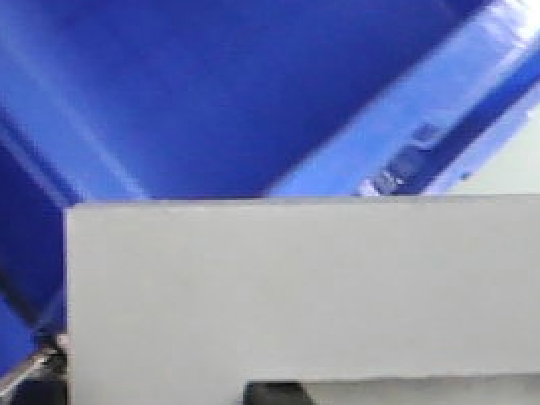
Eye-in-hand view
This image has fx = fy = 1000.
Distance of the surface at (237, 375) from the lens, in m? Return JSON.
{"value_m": 0.116}

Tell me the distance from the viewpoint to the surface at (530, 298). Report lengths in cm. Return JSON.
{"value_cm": 12.3}

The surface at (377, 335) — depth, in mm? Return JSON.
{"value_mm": 119}

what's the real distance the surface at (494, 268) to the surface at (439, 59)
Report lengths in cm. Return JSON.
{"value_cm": 24.8}

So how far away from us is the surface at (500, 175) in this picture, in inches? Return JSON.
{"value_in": 58.3}

